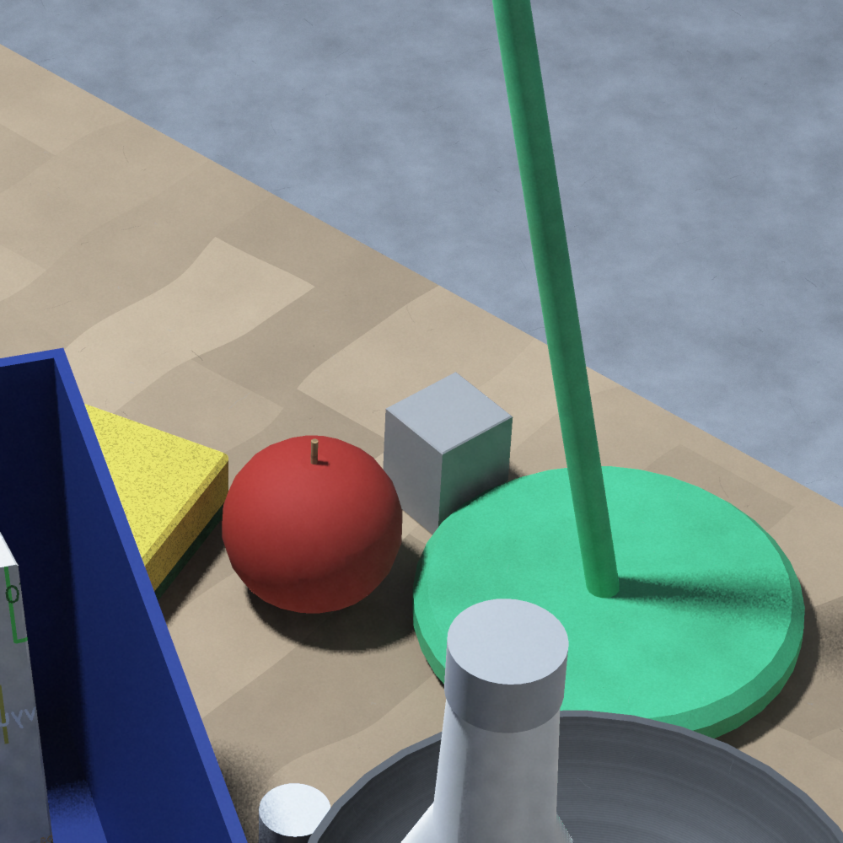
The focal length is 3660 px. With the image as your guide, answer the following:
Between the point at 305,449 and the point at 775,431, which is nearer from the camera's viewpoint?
the point at 305,449

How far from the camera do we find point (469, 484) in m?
1.364

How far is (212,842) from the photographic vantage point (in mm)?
1054

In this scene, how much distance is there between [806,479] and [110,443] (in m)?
1.348

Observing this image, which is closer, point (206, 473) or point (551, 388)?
point (206, 473)

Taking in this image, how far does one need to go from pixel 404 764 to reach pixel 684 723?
113 millimetres

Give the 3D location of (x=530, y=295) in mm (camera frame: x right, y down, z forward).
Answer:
(83, -96, 2795)

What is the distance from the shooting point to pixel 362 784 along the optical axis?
1.215 metres

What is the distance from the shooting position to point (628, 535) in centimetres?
135.0

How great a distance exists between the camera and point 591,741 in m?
1.246

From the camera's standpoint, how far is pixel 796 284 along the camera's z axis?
9.245 feet

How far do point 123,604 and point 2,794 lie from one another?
0.083 m

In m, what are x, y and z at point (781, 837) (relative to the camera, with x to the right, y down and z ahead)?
(0.120, 0.139, 1.223)

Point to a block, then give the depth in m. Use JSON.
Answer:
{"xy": [445, 448], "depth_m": 1.344}

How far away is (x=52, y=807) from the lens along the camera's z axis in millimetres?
1257

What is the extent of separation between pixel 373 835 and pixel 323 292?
0.323m

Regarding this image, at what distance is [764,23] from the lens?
308.0 centimetres

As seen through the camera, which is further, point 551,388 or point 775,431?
point 775,431
